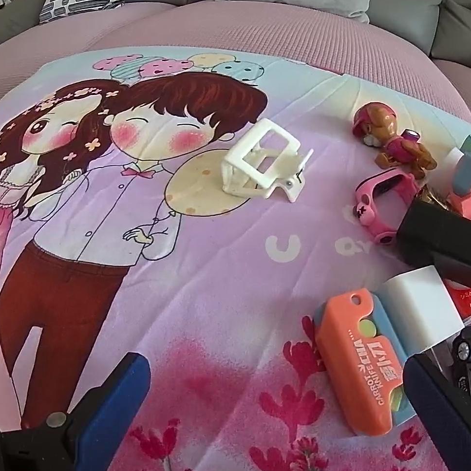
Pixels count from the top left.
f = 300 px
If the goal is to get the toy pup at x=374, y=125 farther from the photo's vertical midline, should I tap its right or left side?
left

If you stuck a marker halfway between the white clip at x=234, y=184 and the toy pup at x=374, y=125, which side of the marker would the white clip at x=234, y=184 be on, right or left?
left

